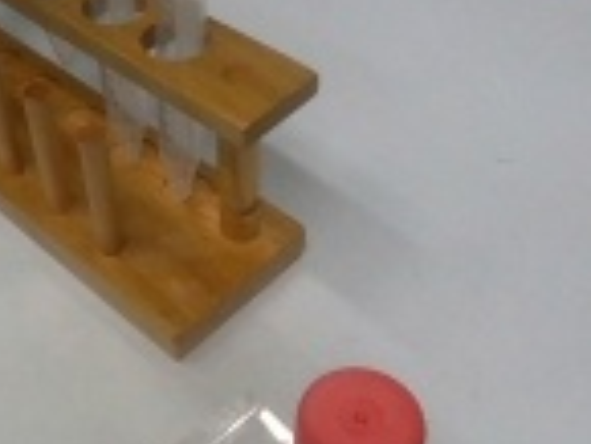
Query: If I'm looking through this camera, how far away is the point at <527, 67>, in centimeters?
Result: The depth is 42.1 cm.
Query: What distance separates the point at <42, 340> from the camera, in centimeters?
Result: Depth: 30.5 cm.
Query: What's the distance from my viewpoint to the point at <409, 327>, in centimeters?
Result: The depth is 32.1 cm.
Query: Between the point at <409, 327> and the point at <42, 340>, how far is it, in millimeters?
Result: My estimate is 128 mm.
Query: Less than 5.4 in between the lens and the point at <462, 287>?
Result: No
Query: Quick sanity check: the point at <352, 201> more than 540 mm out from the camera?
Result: No
